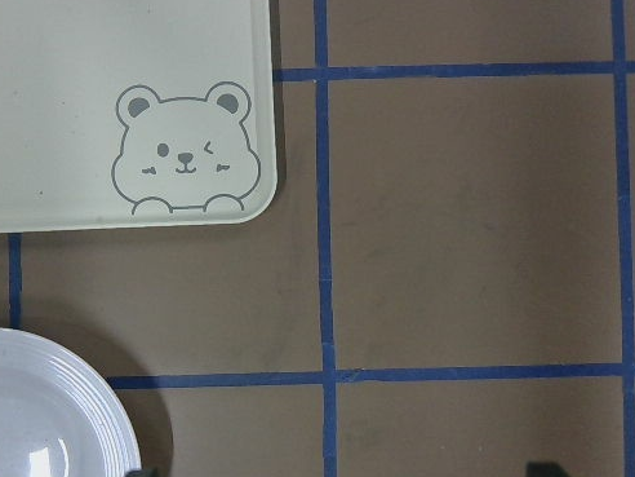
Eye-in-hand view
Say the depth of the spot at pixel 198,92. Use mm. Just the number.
473
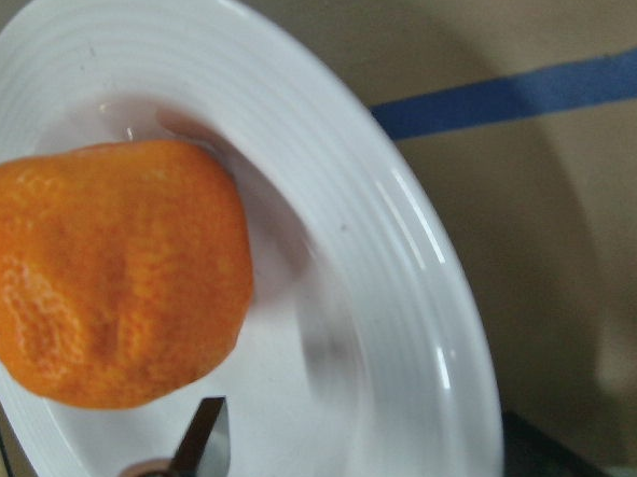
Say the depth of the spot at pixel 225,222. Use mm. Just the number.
136
